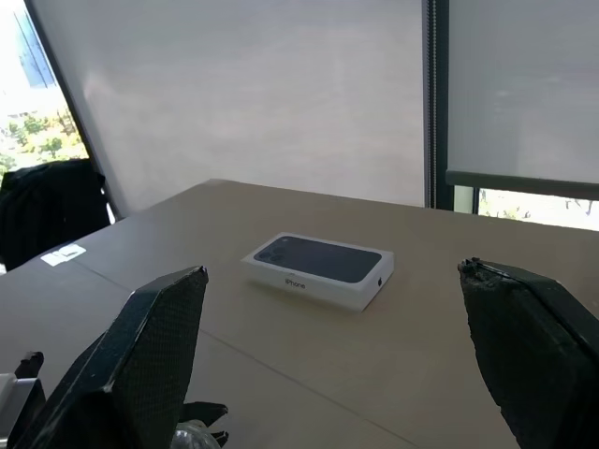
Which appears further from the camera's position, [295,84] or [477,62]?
[295,84]

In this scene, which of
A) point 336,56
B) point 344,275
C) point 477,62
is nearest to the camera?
point 344,275

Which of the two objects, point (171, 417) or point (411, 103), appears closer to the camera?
point (171, 417)

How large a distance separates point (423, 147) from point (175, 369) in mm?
778

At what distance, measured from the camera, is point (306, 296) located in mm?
450

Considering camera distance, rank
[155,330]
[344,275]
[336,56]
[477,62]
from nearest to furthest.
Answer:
[155,330] < [344,275] < [477,62] < [336,56]

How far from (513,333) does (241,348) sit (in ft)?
1.158

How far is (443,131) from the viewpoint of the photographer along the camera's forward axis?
28.02 inches

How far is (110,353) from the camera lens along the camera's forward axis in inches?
2.47

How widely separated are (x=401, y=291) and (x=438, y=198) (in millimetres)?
406

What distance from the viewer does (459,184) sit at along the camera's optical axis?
729mm

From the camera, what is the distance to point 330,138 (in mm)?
887

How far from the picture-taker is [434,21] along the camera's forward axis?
65.7cm

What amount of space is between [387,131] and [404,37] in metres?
0.185

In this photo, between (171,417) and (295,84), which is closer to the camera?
(171,417)

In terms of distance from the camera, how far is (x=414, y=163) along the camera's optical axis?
80.0 cm

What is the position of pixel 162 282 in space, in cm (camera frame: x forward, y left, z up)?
(8.6, 3.1, -1.3)

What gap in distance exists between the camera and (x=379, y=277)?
0.429m

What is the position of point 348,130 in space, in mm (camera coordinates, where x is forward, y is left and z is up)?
(852, -122, 218)

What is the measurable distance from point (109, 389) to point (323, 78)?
855 millimetres

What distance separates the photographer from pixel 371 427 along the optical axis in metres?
0.290

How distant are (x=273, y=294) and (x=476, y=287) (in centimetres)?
39.3

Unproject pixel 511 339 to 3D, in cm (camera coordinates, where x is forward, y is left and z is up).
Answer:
(7.5, -4.4, -2.3)
